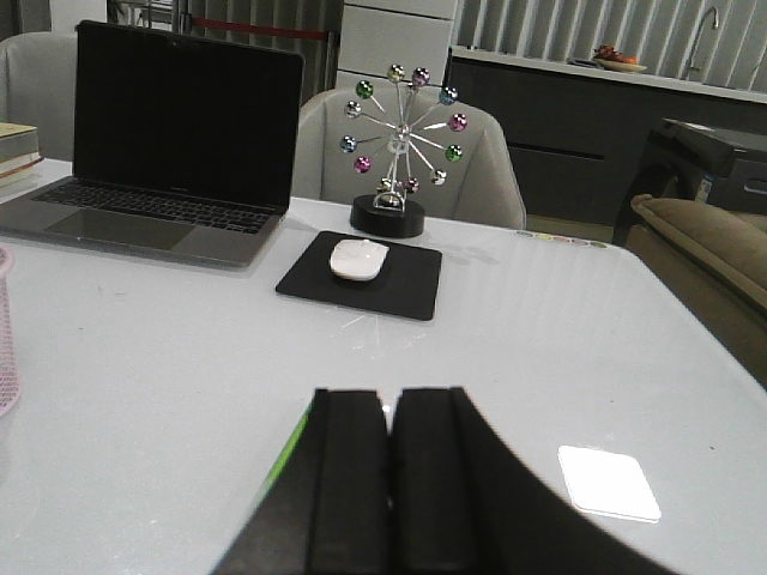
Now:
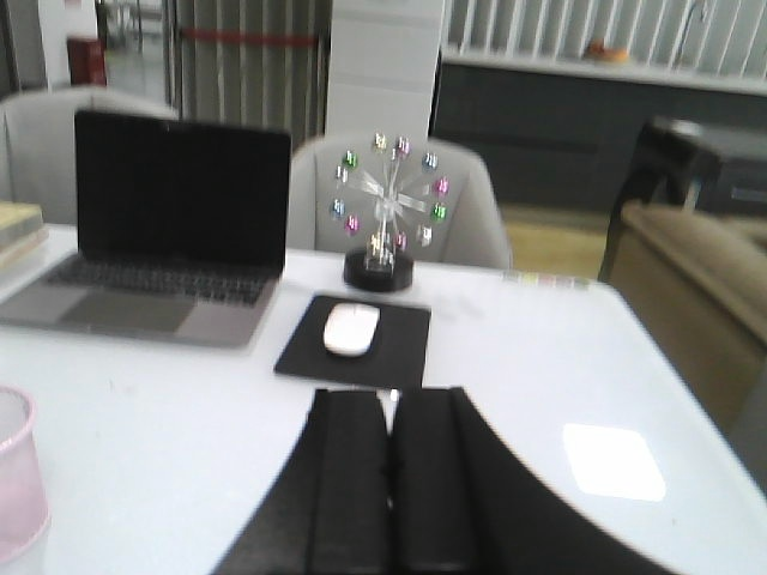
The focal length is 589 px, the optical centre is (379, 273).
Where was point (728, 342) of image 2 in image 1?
[741, 324]
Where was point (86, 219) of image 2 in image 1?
[83, 144]
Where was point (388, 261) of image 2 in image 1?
[399, 202]
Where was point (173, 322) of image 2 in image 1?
[169, 241]
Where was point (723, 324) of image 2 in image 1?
[737, 306]
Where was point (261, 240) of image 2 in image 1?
[267, 174]
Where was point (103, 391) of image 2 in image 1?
[90, 294]
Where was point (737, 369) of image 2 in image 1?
[751, 352]
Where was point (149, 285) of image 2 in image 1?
[145, 209]
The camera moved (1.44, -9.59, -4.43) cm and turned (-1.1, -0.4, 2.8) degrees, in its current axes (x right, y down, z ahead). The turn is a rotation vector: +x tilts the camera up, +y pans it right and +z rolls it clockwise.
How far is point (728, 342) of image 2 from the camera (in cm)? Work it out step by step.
In image 1: (741, 324)
Lens distortion: small
Corrected for the turn = (741, 324) rotated by (1.1, 0.4, -2.8) degrees = (748, 295)
Disparity in y = 295 − 342 = -47 px
Pixels from centre = 295 − 273 = 22 px
Depth = (focal length × move down − pixels from centre × move ahead) ÷ disparity = (589 × (-9.59) − 22 × (-4.43)) ÷ (-47) = (-5648.51 − (-97.46)) ÷ (-47) = -5551.05 ÷ (-47) = 118.1 cm
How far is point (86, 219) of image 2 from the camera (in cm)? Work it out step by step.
In image 1: (83, 144)
Lens distortion: small
Corrected for the turn = (83, 144) rotated by (1.1, 0.4, -2.8) degrees = (81, 147)
Disparity in y = 147 − 219 = -72 px
Pixels from centre = 147 − 273 = -126 px
Depth = (focal length × move down − pixels from centre × move ahead) ÷ disparity = (589 × (-9.59) − (-126) × (-4.43)) ÷ (-72) = (-5648.51 − 558.18) ÷ (-72) = -6206.69 ÷ (-72) = 86.2 cm
